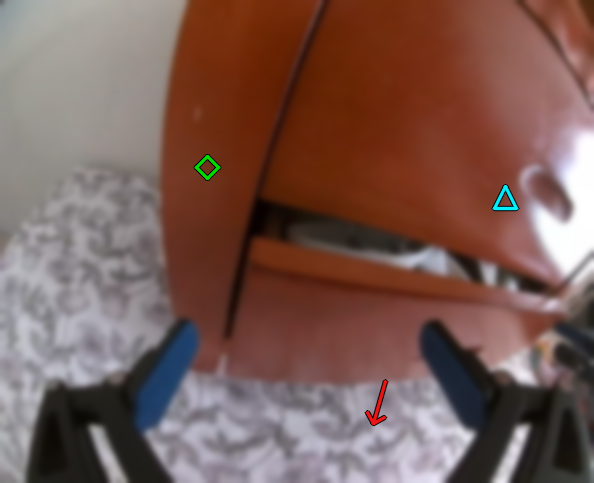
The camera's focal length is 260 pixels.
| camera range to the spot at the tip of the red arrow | 11.9 in |
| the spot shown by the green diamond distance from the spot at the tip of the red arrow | 15.2 in |
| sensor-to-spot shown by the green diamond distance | 4.2 in |
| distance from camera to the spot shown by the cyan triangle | 4.8 in |
